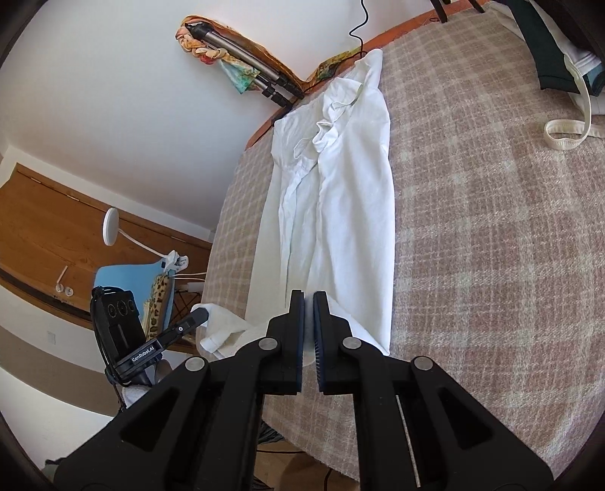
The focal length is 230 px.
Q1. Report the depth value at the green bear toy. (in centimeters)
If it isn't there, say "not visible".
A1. not visible

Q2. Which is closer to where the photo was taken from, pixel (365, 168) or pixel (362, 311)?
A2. Pixel (362, 311)

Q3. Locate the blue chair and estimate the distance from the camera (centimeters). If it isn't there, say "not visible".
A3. (125, 280), 84.3 centimeters

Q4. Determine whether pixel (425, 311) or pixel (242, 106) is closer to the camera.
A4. Pixel (425, 311)

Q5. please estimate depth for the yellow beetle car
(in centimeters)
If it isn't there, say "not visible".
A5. not visible

